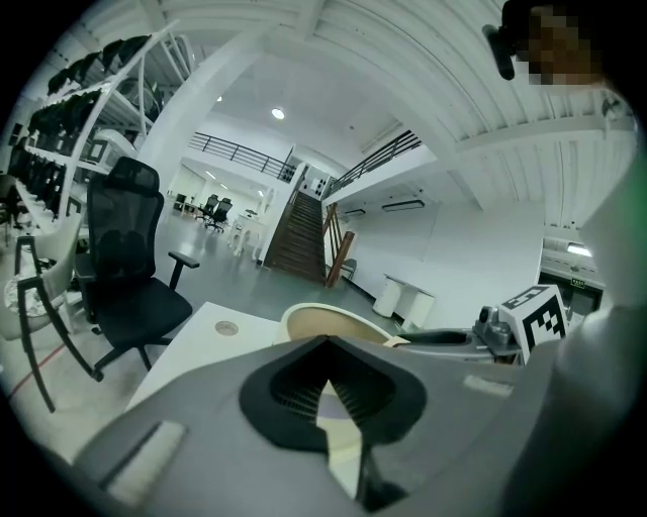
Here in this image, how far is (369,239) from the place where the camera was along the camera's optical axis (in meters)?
4.044

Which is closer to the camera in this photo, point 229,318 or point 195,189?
point 229,318

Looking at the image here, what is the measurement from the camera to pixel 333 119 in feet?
11.995

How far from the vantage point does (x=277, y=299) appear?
70.39 inches

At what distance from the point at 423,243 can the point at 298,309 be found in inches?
122.64

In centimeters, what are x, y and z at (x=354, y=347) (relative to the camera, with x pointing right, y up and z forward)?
(1.7, -5.3, 8.5)

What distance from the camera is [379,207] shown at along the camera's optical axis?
12.214 feet

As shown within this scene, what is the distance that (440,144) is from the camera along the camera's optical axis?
1183 millimetres

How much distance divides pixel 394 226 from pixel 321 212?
257.0 centimetres

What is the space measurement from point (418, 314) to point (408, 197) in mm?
2310

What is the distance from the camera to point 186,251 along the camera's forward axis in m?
1.775

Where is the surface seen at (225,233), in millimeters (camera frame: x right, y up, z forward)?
(-2880, 790, 3918)

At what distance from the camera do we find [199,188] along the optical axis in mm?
3910

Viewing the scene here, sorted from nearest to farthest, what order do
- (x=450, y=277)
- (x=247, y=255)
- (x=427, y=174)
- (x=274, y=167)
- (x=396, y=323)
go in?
(x=427, y=174) → (x=450, y=277) → (x=396, y=323) → (x=247, y=255) → (x=274, y=167)

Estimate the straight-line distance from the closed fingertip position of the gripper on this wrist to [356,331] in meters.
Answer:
0.161

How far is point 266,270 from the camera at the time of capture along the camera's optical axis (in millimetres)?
2591

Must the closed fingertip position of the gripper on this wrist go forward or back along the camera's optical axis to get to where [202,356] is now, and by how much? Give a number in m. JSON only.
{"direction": "forward", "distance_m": 0.106}

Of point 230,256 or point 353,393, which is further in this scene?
point 230,256

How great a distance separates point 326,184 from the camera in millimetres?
6053

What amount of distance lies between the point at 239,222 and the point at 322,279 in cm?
207.3

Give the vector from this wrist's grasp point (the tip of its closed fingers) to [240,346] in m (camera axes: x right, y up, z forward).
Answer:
(-0.197, -0.137, 0.176)

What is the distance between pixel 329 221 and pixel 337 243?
1.217m

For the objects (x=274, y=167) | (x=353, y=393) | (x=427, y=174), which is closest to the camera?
(x=353, y=393)

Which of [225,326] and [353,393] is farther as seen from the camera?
[225,326]

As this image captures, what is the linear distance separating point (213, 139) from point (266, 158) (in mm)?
2014

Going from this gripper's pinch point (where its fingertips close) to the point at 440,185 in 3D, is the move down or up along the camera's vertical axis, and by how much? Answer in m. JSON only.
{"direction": "up", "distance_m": 1.332}

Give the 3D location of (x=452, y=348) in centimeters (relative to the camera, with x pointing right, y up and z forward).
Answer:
(12.8, -8.9, 11.5)
